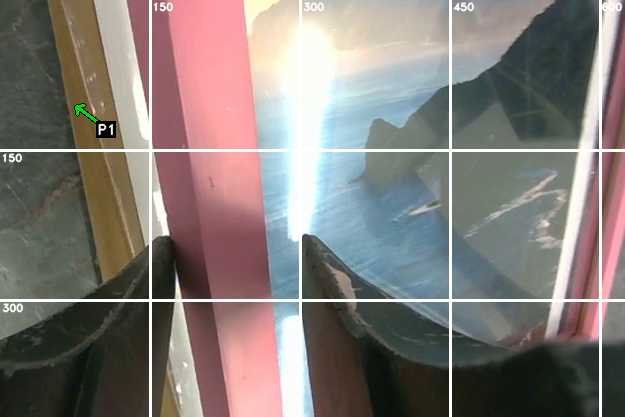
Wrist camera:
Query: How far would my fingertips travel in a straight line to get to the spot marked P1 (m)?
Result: About 0.068 m.
